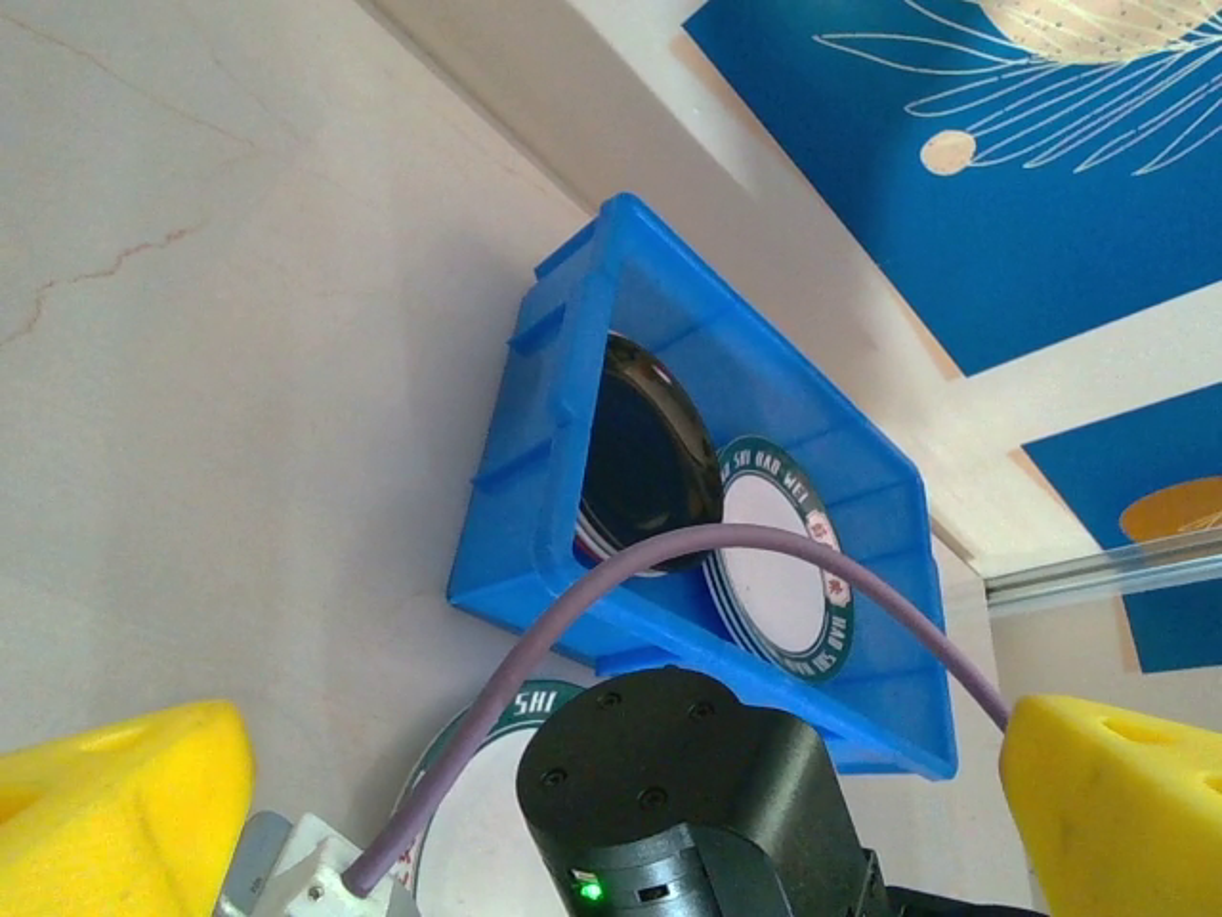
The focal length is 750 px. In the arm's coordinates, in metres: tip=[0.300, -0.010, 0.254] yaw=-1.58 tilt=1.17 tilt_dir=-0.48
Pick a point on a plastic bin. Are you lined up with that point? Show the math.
Plastic bin: at (596, 281)
Where the gripper would land if lowered straight down: (89, 826)
Error right in the picture ~ 0.127 m
Error up in the picture ~ 0.246 m
Picture right, in the arm's axes = (cos(yaw), sin(yaw)) = (cos(-1.58), sin(-1.58)) = (-0.009, -1.000)
Picture up, in the arm's axes = (-sin(yaw), cos(yaw)) = (1.000, -0.009)
Move = error right * picture right + error up * picture up = 0.127 * (-0.009, -1.000) + 0.246 * (1.000, -0.009) = (0.245, -0.129) m
Target = tip + move = (0.300, -0.010) + (0.245, -0.129) = (0.545, -0.139) m
Length of the move = sqrt(0.245**2 + (-0.129)**2) = 0.277 m
Lined up (within 0.02 m)? 0.277 >= 0.02, so no
